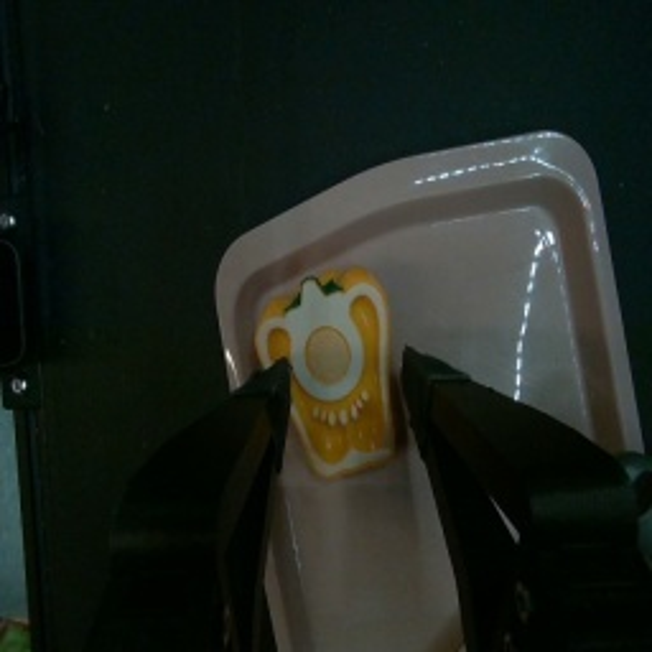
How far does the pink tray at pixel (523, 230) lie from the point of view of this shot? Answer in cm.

15.7 cm

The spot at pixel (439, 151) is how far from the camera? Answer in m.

0.155 m

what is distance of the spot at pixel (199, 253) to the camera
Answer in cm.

17.7 cm

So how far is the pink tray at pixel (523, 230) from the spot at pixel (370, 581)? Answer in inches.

4.9 in

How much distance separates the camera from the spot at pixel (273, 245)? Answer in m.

0.166 m

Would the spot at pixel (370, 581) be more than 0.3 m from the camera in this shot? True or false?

false

